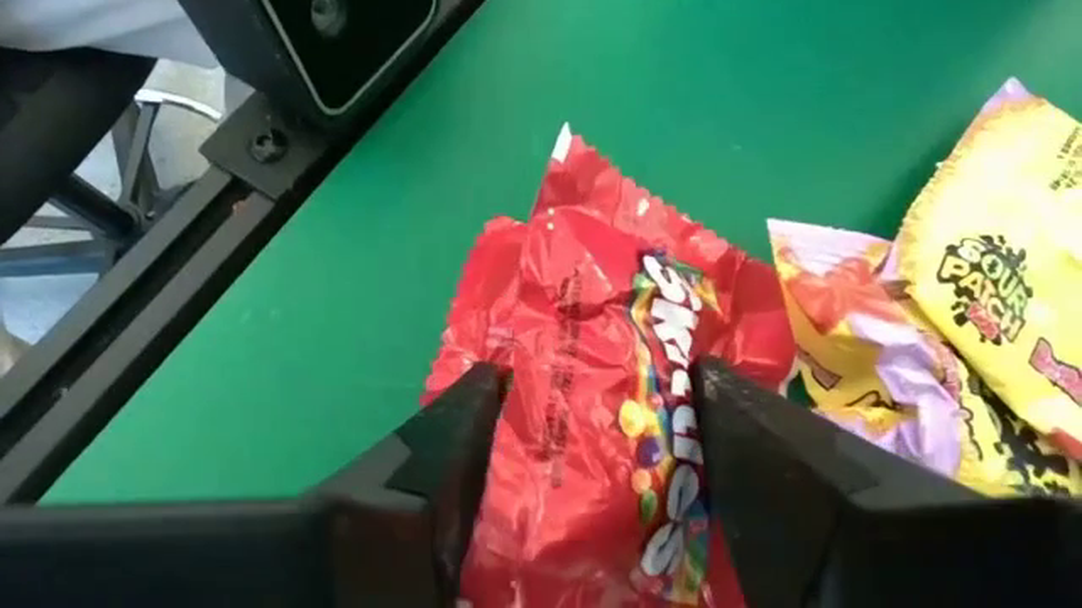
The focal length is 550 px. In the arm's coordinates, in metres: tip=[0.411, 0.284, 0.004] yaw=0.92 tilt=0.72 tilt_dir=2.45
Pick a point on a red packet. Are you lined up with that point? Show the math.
Red packet: pixel (584, 372)
Spot straight below the gripper: (593, 394)
Offset right in the picture: about -0.005 m
Offset up in the picture: about 0.000 m
Picture right, in the arm's axes = (cos(yaw), sin(yaw)) = (cos(0.92), sin(0.92)) = (0.606, 0.796)
Picture up, in the arm's axes = (-sin(yaw), cos(yaw)) = (-0.796, 0.606)
Move = offset right * picture right + offset up * picture up = -0.005 * (0.606, 0.796) + 0.000 * (-0.796, 0.606) = (-0.003, -0.004) m
Goal = tip + move = (0.411, 0.284) + (-0.003, -0.004) = (0.408, 0.280) m
Length of the move = sqrt((-0.003)^2 + (-0.004)^2) = 0.005 m
Lined up (within 0.02 m)? 0.005 < 0.02, so yes
